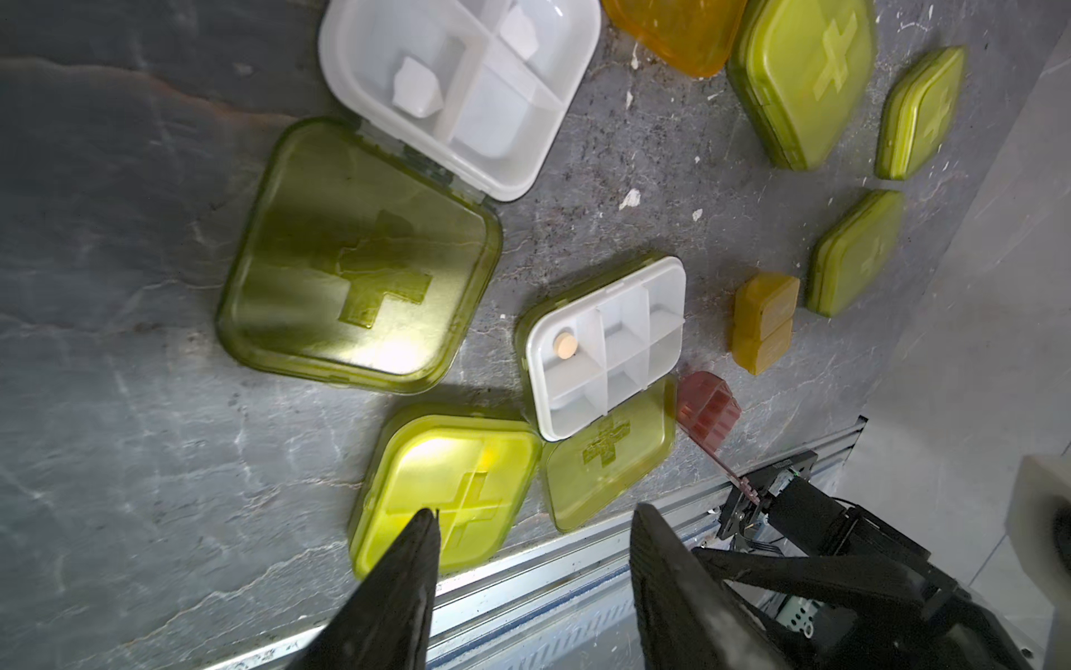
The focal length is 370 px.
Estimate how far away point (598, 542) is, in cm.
27.2
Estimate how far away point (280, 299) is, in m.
0.112
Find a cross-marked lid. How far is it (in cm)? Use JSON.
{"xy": [604, 459], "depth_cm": 21.9}
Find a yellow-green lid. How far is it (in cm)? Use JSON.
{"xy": [366, 261], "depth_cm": 11.9}
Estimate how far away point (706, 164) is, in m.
0.191
